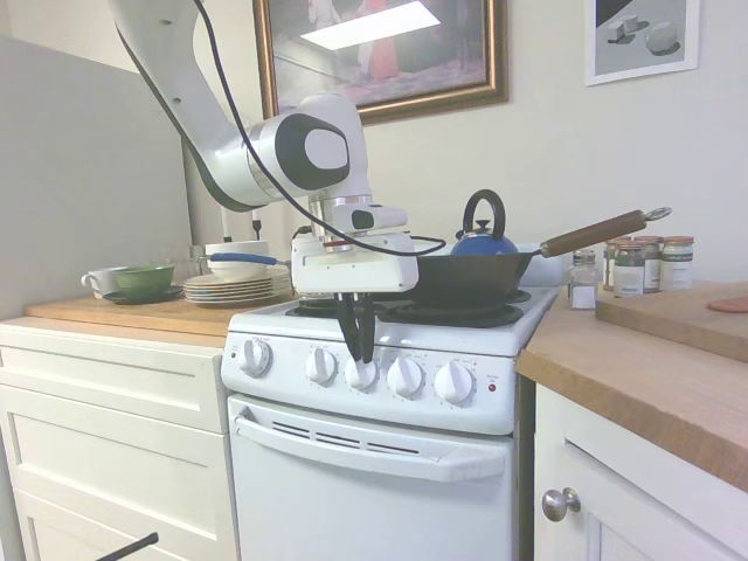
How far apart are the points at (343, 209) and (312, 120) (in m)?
0.114
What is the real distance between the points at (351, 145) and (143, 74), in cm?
24.0
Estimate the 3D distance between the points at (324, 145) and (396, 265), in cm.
16.3
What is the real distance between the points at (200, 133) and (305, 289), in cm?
24.6
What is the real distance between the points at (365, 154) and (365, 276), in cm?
15.7
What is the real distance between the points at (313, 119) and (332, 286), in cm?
22.2
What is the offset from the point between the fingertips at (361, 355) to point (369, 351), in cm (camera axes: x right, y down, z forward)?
1.1, -0.7, -0.2
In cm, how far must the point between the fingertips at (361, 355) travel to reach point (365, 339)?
2.9
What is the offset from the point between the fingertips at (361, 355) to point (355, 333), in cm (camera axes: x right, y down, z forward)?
-0.8, -3.3, -1.5
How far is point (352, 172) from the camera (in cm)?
58.4
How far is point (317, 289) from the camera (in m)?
0.653
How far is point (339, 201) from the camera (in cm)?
58.1
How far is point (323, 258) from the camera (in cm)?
64.0
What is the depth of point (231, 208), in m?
0.590
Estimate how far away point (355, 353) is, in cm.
64.1
